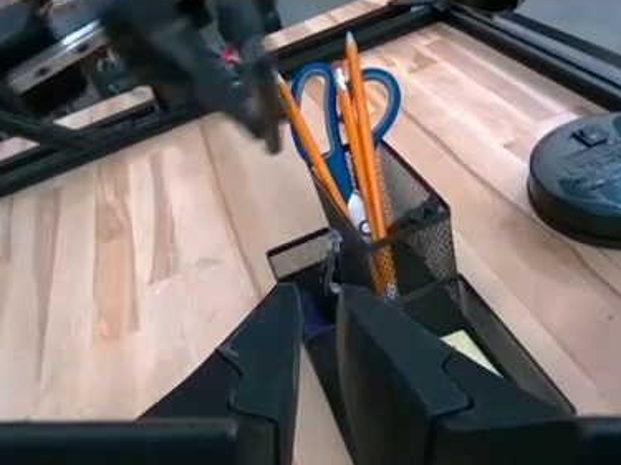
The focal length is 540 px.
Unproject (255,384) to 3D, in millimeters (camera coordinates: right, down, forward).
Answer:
(-7, 19, 66)

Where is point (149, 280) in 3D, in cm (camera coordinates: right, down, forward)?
(-14.5, 4.3, 47.7)

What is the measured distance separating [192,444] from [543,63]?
23.73 inches

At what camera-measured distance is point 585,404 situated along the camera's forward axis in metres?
0.307

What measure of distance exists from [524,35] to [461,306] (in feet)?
1.270

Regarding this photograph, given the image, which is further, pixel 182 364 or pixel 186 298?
pixel 186 298

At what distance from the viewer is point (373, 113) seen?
1.930ft

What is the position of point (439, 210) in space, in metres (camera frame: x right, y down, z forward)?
(0.069, -0.012, 0.297)

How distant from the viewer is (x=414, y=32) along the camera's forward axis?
28.14 inches

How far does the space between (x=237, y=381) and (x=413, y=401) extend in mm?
22

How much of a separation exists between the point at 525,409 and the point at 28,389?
44.0 cm

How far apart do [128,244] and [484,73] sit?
41.8 cm

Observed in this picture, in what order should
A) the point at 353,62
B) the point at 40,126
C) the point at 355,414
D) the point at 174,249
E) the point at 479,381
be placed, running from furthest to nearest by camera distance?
the point at 40,126, the point at 174,249, the point at 353,62, the point at 355,414, the point at 479,381

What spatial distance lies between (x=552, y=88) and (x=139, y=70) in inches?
17.54

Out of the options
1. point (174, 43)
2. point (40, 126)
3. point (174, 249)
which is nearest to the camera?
point (174, 43)

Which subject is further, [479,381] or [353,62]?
[353,62]

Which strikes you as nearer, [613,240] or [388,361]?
[388,361]

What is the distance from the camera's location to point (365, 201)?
338 mm

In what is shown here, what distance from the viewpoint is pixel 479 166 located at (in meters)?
0.481

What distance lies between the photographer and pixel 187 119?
27.12 inches

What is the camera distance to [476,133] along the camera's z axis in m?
0.517

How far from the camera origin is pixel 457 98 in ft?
1.869

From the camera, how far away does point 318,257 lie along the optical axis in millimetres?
413
